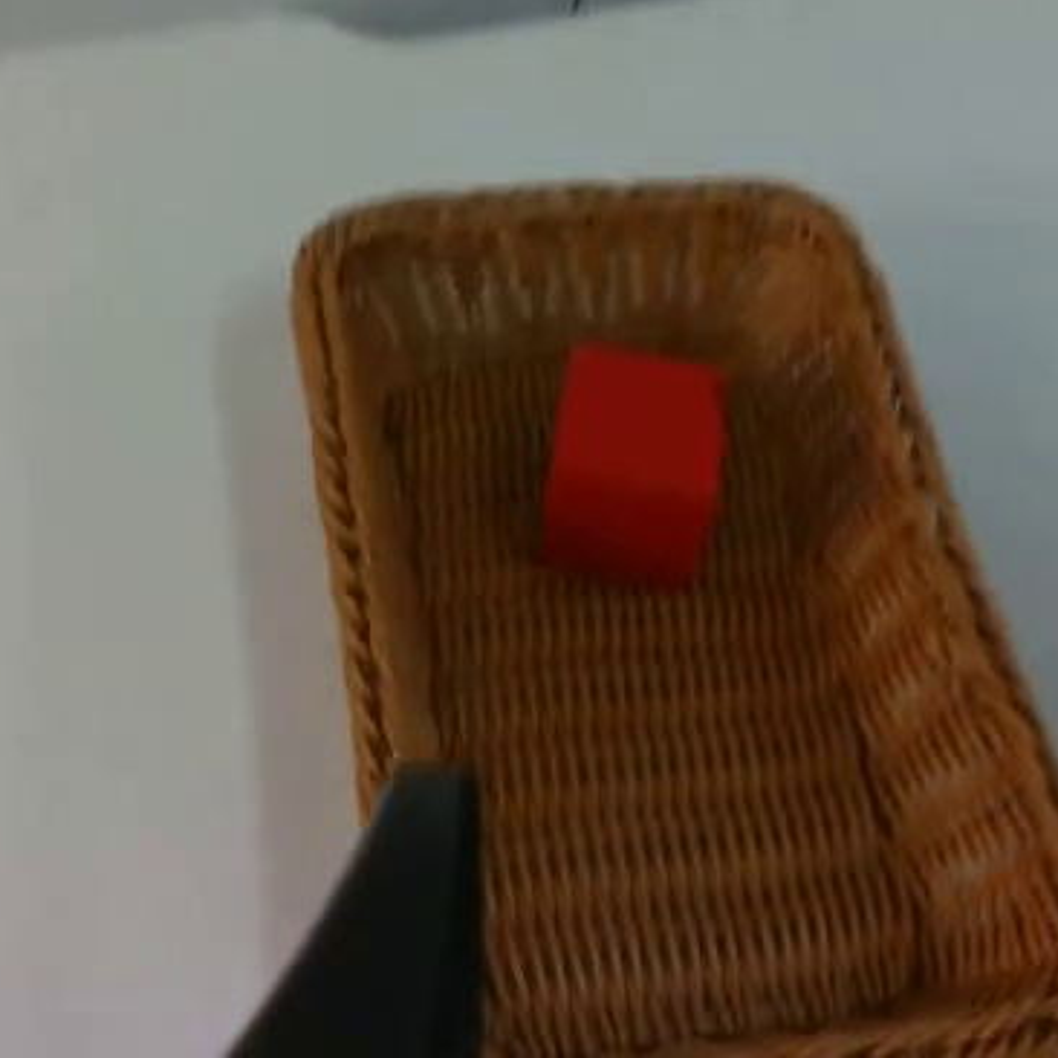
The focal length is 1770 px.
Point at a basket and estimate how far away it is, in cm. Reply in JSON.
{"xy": [779, 810], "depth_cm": 50.9}
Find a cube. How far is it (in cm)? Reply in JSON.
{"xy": [637, 449], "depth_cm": 51.6}
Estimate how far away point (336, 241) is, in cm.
55.8
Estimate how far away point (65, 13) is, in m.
0.692
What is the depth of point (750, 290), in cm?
60.3
